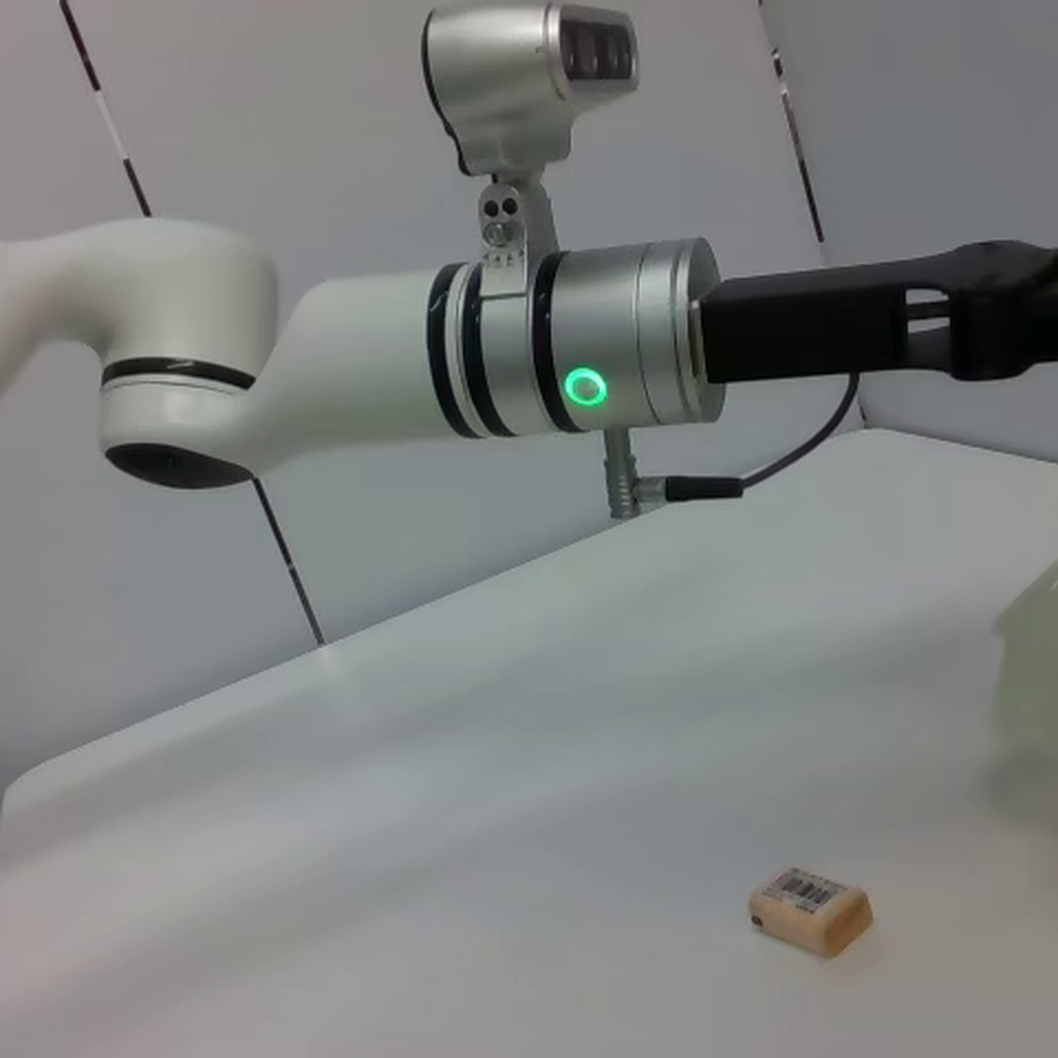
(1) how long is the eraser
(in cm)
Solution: Approximately 3.6 cm.
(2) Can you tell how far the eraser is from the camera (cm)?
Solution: Close to 41.1 cm.
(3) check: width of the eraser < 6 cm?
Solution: Yep.
